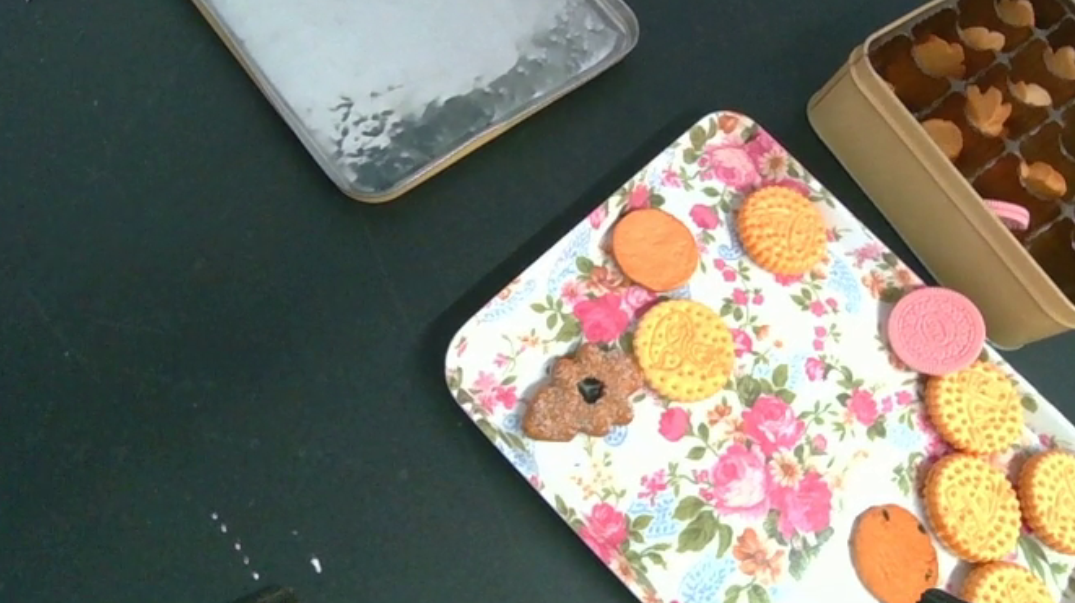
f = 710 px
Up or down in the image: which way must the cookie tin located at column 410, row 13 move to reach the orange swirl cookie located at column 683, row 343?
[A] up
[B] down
B

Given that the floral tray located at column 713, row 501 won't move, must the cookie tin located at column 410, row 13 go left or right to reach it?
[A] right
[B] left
A

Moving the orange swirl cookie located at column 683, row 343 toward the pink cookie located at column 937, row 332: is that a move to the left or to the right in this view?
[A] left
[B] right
B

